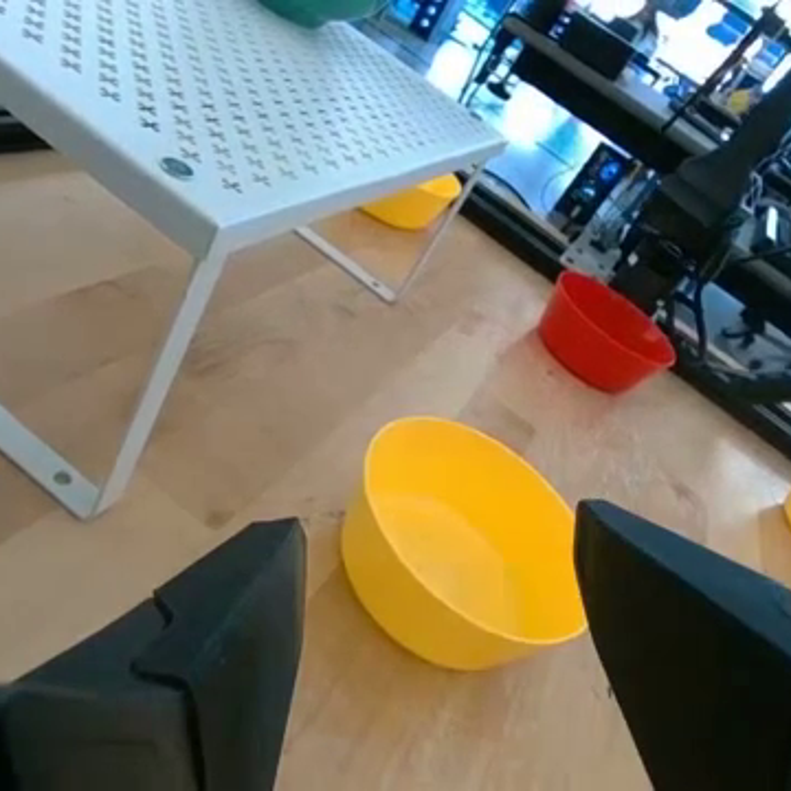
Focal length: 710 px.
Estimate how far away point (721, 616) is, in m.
0.069
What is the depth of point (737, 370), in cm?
75.0
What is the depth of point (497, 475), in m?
0.359
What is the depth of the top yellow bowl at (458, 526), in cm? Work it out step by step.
True size ≈ 11.8 cm
Edges: (444, 420), (473, 669)
Apparent size = √((473 - 444)² + (669 - 420)²) = 251 px
Distance = focal length × true size / apparent size = 710 × 11.8 / 251 = 33.4 cm
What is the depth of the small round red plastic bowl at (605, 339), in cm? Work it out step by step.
True size ≈ 10.1 cm
Edges: (550, 300), (650, 375)
Apparent size = √((650 - 550)² + (375 - 300)²) = 125 px
Distance = focal length × true size / apparent size = 710 × 10.1 / 125 = 57.4 cm
